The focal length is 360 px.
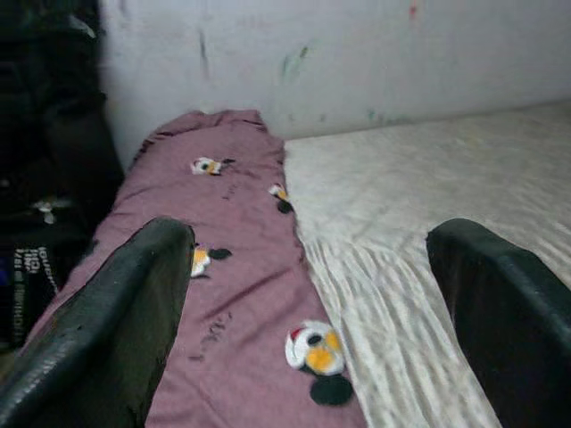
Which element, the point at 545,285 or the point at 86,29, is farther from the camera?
the point at 86,29

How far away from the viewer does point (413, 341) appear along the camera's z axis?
52.5cm

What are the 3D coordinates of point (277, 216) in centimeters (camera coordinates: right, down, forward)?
(-1.8, 1.4, 83.6)

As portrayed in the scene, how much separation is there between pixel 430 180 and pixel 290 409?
727 millimetres

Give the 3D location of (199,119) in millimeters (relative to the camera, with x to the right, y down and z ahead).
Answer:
(-304, -321, 1299)

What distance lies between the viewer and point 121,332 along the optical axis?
61 mm

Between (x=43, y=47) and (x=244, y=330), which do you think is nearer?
(x=244, y=330)

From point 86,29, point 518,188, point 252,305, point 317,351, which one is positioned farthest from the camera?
point 86,29

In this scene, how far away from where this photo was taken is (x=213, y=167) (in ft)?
3.709

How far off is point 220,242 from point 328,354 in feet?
1.200

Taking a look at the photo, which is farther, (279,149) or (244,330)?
(279,149)

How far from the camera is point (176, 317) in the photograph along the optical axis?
3.49 inches

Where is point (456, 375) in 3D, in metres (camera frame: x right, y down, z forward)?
(0.222, 0.215, 0.471)

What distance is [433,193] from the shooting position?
90.1 centimetres

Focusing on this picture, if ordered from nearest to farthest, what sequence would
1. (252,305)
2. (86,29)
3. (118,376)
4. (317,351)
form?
(118,376) < (317,351) < (252,305) < (86,29)

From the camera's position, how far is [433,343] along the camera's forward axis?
0.518 metres

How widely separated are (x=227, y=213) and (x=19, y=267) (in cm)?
68.0

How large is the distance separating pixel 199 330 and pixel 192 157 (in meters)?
0.710

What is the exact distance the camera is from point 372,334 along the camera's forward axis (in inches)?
21.48

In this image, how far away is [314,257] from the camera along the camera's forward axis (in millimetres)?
734

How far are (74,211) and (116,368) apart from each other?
1218mm

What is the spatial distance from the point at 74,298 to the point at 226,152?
1145 mm

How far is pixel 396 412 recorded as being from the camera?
17.35 inches
